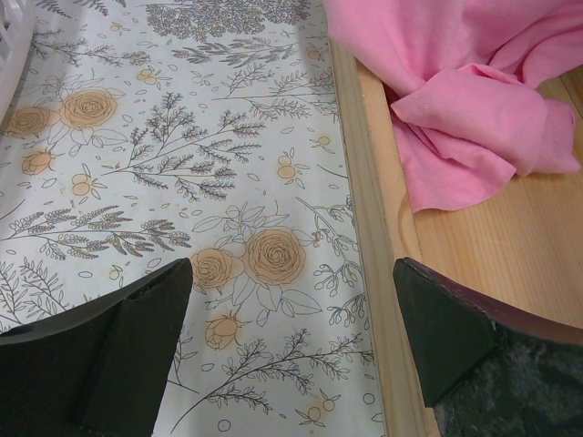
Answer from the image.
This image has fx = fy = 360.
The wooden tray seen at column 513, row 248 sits 10 in from the camera.
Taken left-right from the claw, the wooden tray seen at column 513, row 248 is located 6 in right.
